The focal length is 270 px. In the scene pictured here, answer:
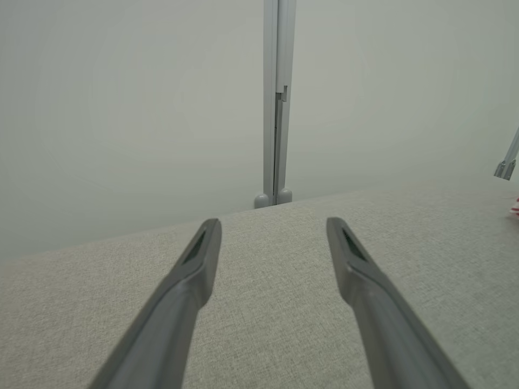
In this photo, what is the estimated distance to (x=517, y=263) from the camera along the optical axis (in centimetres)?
26.2

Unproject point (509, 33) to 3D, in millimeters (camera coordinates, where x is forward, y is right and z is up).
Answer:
(741, 778, 506)

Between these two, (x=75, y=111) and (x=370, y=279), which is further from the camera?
(x=75, y=111)

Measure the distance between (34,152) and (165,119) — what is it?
0.243m

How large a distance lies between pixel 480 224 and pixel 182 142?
55.7cm

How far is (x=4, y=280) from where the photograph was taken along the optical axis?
27.4 cm

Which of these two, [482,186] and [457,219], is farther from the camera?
[482,186]

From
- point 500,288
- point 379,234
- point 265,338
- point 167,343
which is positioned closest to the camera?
point 167,343

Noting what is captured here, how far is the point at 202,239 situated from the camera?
0.093 metres

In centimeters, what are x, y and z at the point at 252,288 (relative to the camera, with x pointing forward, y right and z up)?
(24.1, -0.6, -8.7)

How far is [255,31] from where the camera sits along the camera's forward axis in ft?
1.781

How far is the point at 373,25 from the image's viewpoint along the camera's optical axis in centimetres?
61.4

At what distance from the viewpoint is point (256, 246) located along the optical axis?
301 mm

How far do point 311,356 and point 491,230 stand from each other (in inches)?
12.43

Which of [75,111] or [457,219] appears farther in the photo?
[75,111]

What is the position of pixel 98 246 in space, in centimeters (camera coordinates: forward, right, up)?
(32.4, -19.1, -6.3)

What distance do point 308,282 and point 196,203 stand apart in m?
0.465

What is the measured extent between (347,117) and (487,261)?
1.711ft

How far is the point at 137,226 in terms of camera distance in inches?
24.82

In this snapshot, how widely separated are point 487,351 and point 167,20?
63.1 cm

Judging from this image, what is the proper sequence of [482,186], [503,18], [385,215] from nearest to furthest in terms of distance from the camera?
1. [385,215]
2. [482,186]
3. [503,18]

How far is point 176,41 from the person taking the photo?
1.667 feet

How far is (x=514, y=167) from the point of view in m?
1.012
